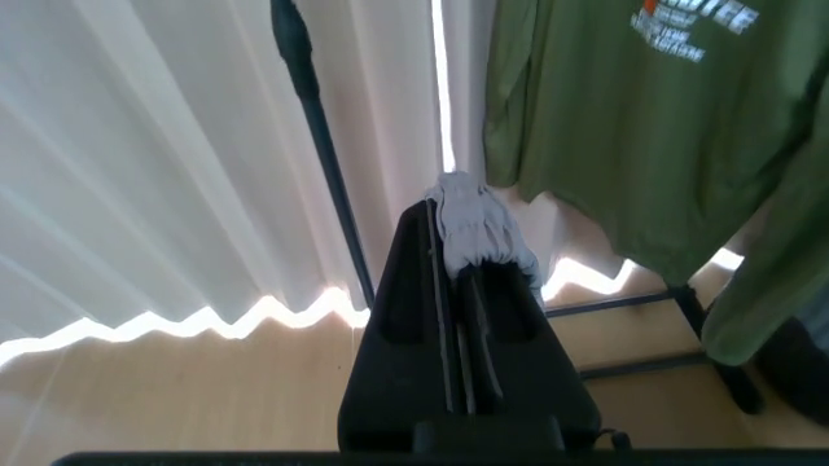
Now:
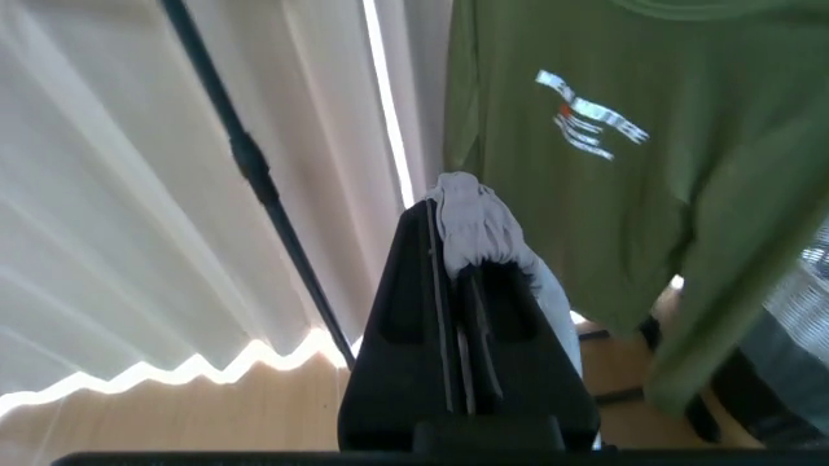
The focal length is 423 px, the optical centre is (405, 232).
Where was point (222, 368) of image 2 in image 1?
[231, 322]
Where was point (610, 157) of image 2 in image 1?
[699, 56]
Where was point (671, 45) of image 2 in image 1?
out of view
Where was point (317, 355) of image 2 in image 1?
[332, 314]
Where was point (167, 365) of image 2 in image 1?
[175, 316]
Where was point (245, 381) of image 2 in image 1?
[255, 337]
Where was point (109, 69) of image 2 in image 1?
out of view
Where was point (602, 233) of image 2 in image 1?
[676, 156]
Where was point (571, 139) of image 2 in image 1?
[654, 40]
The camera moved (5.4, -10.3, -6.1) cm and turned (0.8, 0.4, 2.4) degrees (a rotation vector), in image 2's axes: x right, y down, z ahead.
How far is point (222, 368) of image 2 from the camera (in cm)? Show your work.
In image 1: (231, 322)
Lens distortion: small
Without the rotation = (231, 322) rotated by (-0.8, -0.4, -2.4) degrees = (231, 336)
Disparity in y = 336 - 368 = -32 px
Pixels from centre = 336 - 232 = 104 px
Depth = (focal length * move down - pixels from centre * move ahead) / disparity = (423 * (-10.3) - 104 * (-6.1)) / (-32) = (-4356.9 - (-634.4)) / (-32) = -3722.5 / (-32) = 116.3 cm
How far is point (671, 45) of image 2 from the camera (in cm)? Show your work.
In image 1: out of view, so can't triangulate
Estimated depth: about 38.6 cm
